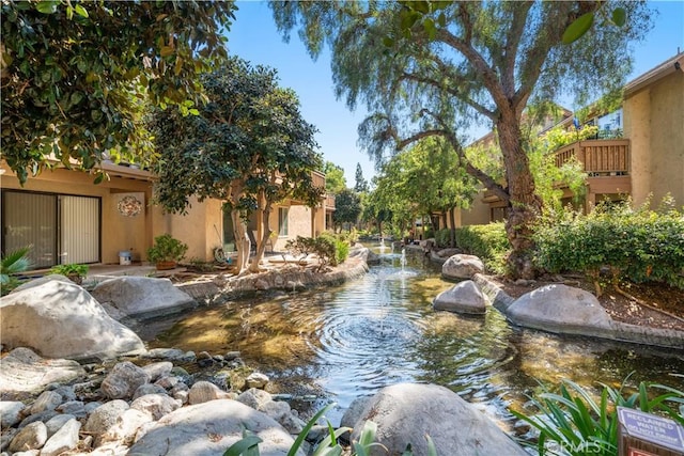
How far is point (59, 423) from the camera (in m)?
2.998
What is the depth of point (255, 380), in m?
4.562
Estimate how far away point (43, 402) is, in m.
3.457
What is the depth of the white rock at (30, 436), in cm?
278.7
